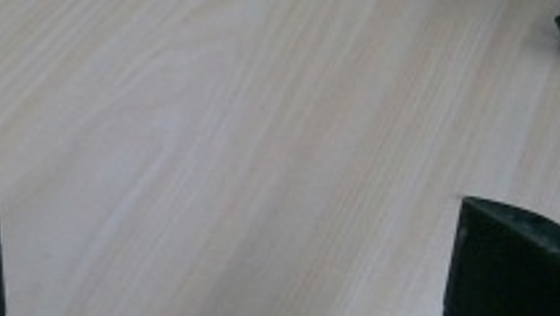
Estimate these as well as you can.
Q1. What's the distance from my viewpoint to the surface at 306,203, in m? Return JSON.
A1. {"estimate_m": 0.221}

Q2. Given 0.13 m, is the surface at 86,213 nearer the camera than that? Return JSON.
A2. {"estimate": false}

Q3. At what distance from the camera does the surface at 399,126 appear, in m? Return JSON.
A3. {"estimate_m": 0.248}

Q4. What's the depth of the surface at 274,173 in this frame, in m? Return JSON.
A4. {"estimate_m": 0.225}

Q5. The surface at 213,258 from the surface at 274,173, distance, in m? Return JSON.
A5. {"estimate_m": 0.043}

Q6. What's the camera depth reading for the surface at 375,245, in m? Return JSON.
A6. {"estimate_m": 0.216}

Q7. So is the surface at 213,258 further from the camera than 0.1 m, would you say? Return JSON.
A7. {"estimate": true}

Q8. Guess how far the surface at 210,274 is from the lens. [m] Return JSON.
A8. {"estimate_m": 0.198}

